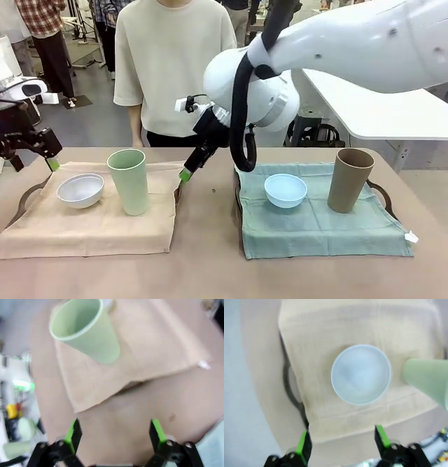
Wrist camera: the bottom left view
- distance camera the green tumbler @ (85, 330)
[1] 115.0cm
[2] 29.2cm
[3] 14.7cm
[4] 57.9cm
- 3
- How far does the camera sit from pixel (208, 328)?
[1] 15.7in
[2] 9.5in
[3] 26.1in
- 2
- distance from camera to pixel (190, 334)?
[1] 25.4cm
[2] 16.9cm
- 1
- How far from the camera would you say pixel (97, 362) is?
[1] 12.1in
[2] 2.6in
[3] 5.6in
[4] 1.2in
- 1
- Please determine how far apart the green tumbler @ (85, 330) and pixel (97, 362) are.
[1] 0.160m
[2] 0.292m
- 1
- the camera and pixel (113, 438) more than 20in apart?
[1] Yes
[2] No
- 2
